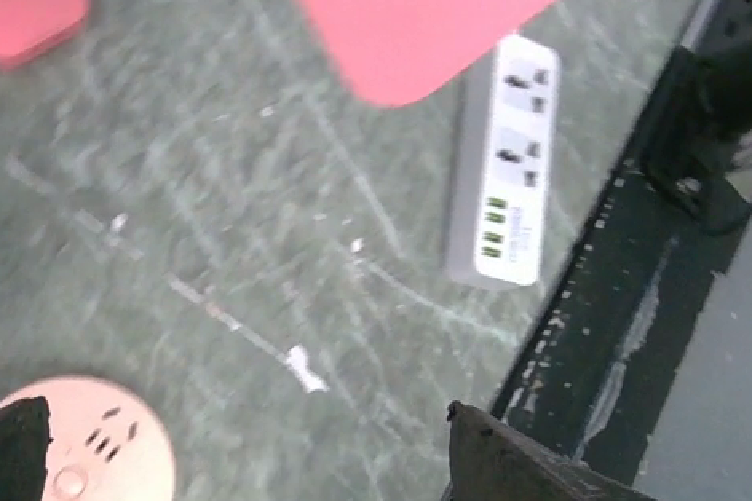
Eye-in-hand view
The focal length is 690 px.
(1) Figure out the distance from the fingertips to the white power strip at (494, 233). Measure in m. Format: JSON
Solution: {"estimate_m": 0.315}
